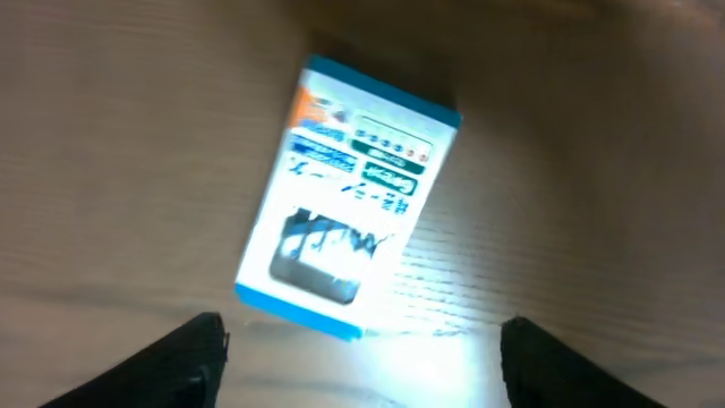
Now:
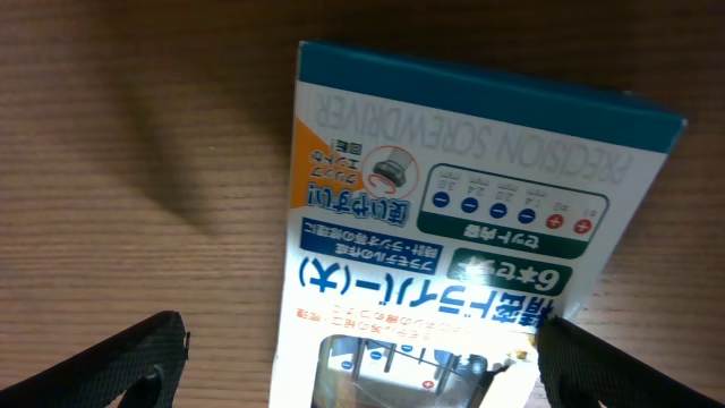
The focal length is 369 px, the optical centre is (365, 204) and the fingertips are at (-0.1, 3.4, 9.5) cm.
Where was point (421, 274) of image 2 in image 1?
[346, 172]
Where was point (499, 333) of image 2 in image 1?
[383, 216]
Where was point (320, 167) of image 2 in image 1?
[308, 108]
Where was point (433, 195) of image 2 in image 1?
[357, 130]
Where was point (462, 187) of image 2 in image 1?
[371, 129]
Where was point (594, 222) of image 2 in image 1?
[427, 156]
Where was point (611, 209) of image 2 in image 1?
[434, 150]
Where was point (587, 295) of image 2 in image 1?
[424, 198]
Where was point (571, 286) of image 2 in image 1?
[417, 191]
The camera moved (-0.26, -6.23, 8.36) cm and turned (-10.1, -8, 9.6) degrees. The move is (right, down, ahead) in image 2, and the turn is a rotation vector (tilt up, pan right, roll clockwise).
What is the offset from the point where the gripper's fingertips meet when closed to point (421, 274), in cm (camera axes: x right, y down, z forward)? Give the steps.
Match in image 1: (346, 172)
Lens distortion: small
Corrected for the turn = (346, 172) rotated by (10.1, 8, -9.6) degrees = (387, 104)
Disparity in y = 104 - 274 = -170 px
Pixels from centre = 104 - 204 = -100 px
Depth = (focal length * move down - pixels from centre * move ahead) / disparity = (369 * (-6.23) - (-100) * 8.36) / (-170) = (-2298.87 - (-836)) / (-170) = -1462.87 / (-170) = 8.6 cm
Right of the camera = (x - centre x) * depth / focal length = (421 - 365) * 8.6 / 369 = 1.3 cm
Down from the camera = (y - centre y) * depth / focal length = (274 - 204) * 8.6 / 369 = 1.6 cm
From the fingertips = (right, down, depth) - fingertips = (1.3, 1.6, 8.6) - (-0.1, 3.4, 9.5) = (1.4, -1.8, -0.9) cm
Would the fingertips close on that exact spot? no
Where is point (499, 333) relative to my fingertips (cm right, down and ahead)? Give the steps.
Match in image 1: (383, 216)
Lens distortion: small
Corrected for the turn = (383, 216) rotated by (10.1, 8, -9.6) degrees = (432, 143)
Disparity in y = 143 - 333 = -190 px
Pixels from centre = 143 - 204 = -61 px
Depth = (focal length * move down - pixels from centre * move ahead) / disparity = (369 * (-6.23) - (-61) * 8.36) / (-190) = (-2298.87 - (-509.96)) / (-190) = -1788.91 / (-190) = 9.4 cm
Right of the camera = (x - centre x) * depth / focal length = (499 - 365) * 9.4 / 369 = 3.4 cm
Down from the camera = (y - centre y) * depth / focal length = (333 - 204) * 9.4 / 369 = 3.3 cm
From the fingertips = (right, down, depth) - fingertips = (3.4, 3.3, 9.4) - (-0.1, 3.4, 9.5) = (3.5, -0.1, -0.1) cm
Would the fingertips close on that exact spot? maybe
